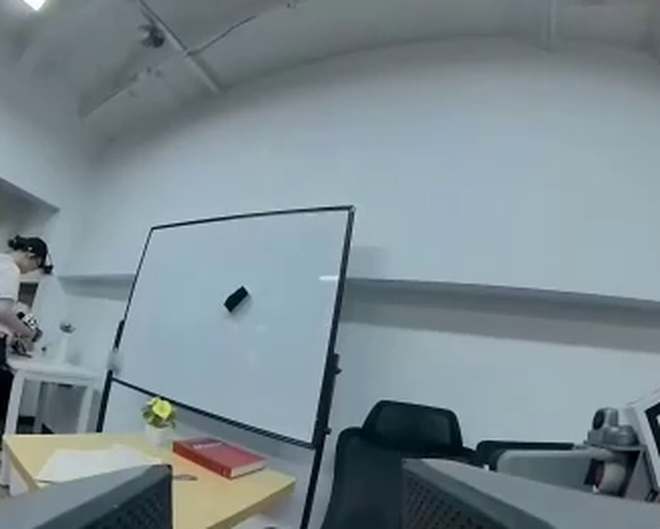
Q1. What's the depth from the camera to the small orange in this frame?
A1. Not in the image.

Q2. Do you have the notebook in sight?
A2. Yes.

